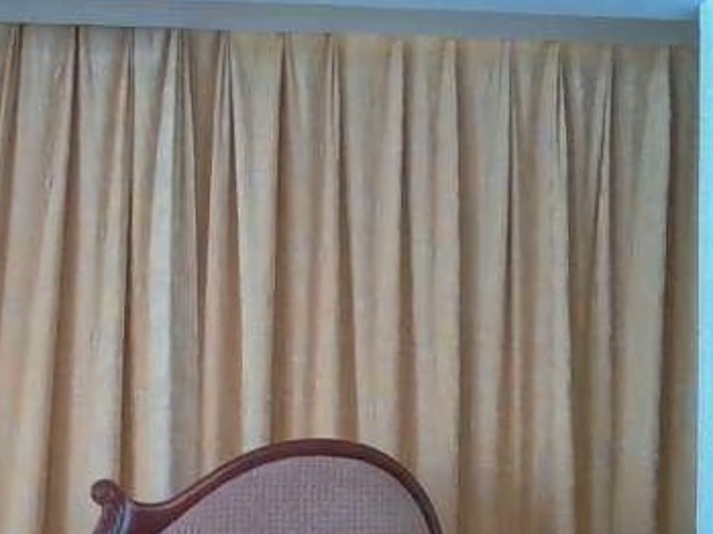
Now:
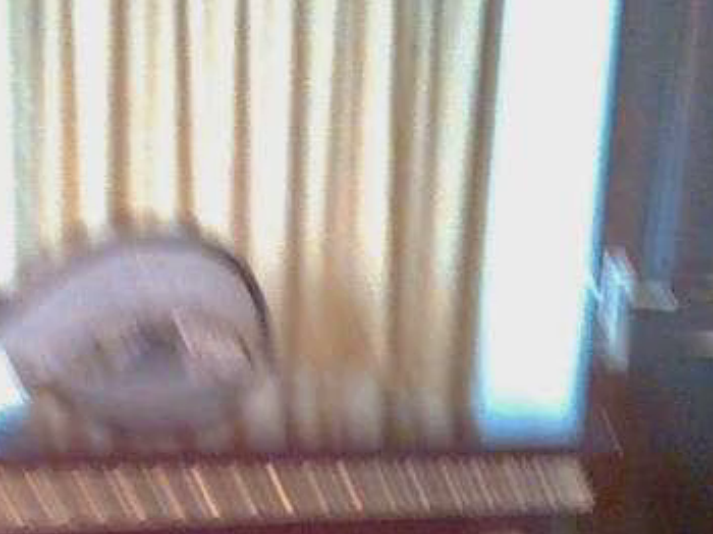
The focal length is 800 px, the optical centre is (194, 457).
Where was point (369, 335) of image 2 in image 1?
out of view
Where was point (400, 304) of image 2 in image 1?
[588, 505]
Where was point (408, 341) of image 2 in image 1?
out of view
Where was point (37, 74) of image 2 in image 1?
[199, 289]
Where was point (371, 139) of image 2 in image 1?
[546, 334]
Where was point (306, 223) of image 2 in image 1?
[477, 422]
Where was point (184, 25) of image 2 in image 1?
[344, 235]
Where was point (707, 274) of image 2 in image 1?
out of view
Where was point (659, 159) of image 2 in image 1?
out of view
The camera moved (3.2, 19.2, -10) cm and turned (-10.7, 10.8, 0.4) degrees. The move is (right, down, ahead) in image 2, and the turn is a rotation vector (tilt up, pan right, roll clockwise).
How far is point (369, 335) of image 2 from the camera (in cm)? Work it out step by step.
Match in image 1: out of view, so can't triangulate
Estimated depth ≈ 270.3 cm
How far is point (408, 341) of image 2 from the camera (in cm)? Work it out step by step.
Match in image 1: out of view, so can't triangulate
Estimated depth ≈ 278.5 cm
